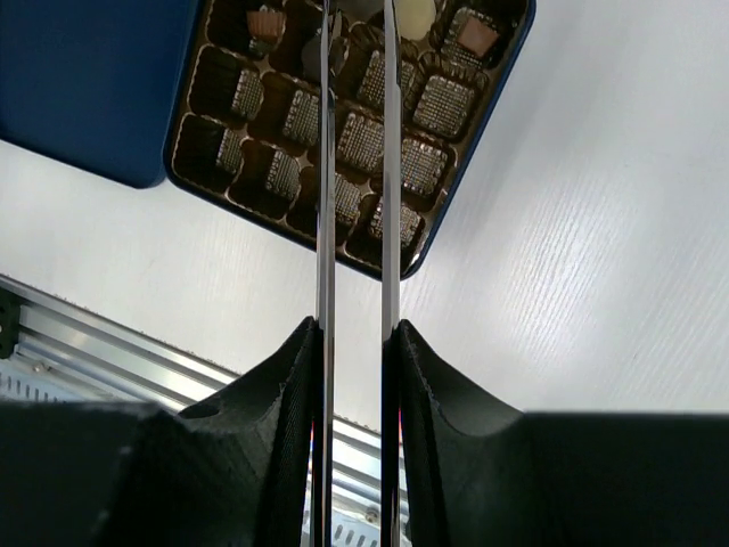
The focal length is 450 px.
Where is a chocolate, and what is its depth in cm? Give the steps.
Position in the image: (476, 37)
Endpoints: (463, 28), (490, 46)
Size in the image = √((490 − 463)² + (46 − 28)²) = 32 px
True size ≈ 1.9 cm
Depth = focal length × true size / size in the image = 450 × 1.9 / 32 = 26.7 cm
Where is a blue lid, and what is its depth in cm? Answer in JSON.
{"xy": [89, 67], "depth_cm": 34.4}
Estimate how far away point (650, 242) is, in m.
0.290
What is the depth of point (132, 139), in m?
0.351
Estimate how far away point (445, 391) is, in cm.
8.6
